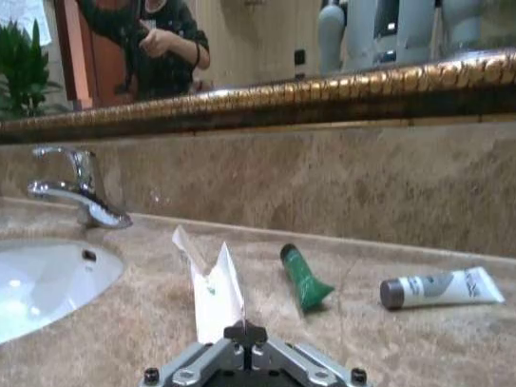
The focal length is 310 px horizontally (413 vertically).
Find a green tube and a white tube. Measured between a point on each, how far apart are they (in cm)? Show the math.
Green tube: at (304, 276), depth: about 33.1 cm
White tube: at (438, 288), depth: about 29.8 cm
Gap in the image plane: about 12.2 cm
Depth gap = 33.1 - 29.8 = 3.3 cm
Straight-line distance = sqrt(gap in the image plane^2 + depth gap^2) = sqrt(12.2^2 + 3.3^2) = 12.6 cm
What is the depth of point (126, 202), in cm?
70.0
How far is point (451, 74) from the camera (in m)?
0.36
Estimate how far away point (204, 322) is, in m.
0.28
